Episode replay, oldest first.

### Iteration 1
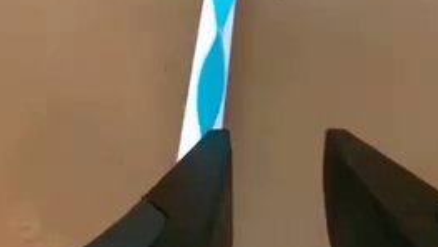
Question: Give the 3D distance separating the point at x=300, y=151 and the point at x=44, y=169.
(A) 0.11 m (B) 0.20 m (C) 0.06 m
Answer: C

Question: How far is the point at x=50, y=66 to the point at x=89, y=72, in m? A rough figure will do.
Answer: 0.01 m

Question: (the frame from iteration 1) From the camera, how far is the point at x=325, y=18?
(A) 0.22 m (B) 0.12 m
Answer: B


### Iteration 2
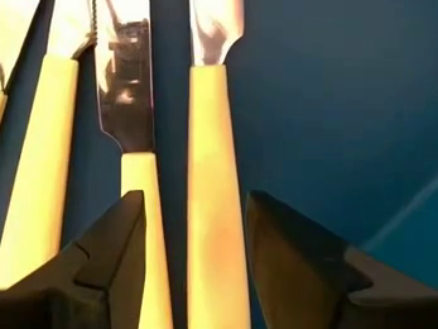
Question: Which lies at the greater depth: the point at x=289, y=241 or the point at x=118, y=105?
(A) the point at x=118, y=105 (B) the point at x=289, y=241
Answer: A

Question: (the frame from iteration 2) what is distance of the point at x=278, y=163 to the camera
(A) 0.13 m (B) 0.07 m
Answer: A

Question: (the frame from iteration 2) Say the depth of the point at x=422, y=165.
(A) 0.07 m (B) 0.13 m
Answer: B

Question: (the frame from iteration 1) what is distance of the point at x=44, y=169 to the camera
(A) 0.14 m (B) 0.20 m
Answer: A

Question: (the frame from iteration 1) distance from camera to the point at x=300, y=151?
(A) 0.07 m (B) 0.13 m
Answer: B

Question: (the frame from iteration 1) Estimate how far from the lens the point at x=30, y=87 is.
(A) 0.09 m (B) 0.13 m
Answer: B

